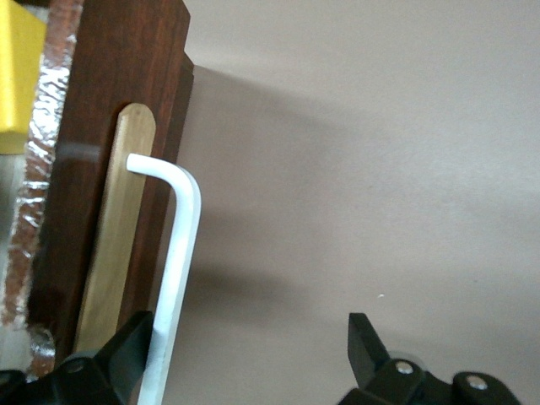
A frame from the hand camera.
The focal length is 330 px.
(1) How far is pixel [193, 108] from me, looking through this camera? Answer in cm. Round it. Number only.
Solution: 28
(2) Length of the straight line joining the handle seen at [182, 245] and pixel [193, 108]? Answer in cm. Round it. Number only.
Solution: 18
(3) Depth estimate for the handle seen at [182, 245], please. Answer in cm. Round it. Number only.
Solution: 14
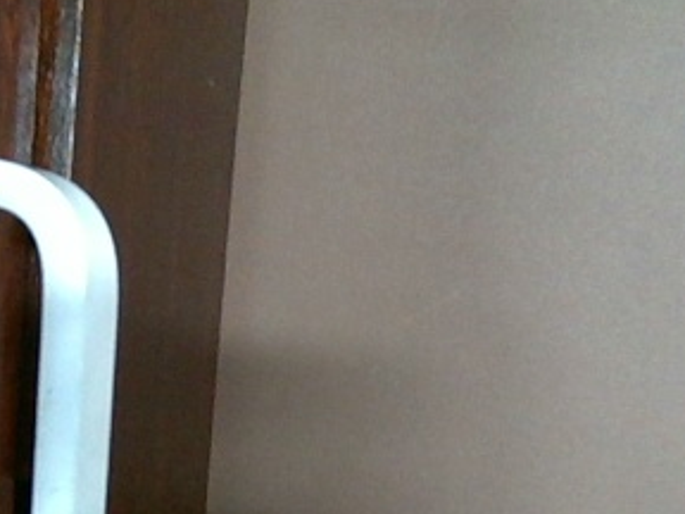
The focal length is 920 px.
(4) How far is pixel [583, 13] from me, looking through this camera? Answer in cm. Round it. Number only.
Solution: 27
(5) Length of the straight line joining pixel [189, 500] and pixel [208, 20]? Answer in cm. Round it. Number only.
Solution: 14
(6) Depth estimate for pixel [467, 241], please. Answer in cm. Round it. Number only.
Solution: 28
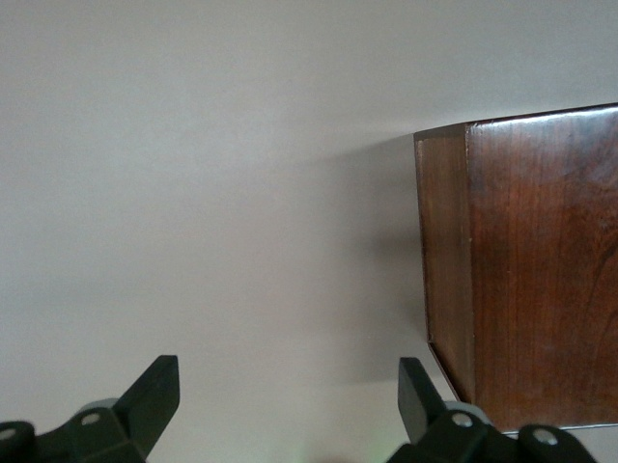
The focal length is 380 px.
(7) How far is the box seen at [526, 270] from me, looking through this camera? Answer in cm. Round it. Number only.
Solution: 37
(8) Length of the straight line joining the box seen at [526, 270] and pixel [109, 349]? Answer in cm. Round it. Number only.
Solution: 66
(9) Depth estimate for pixel [527, 19], please. Answer in cm. Round it. Number only.
Solution: 51
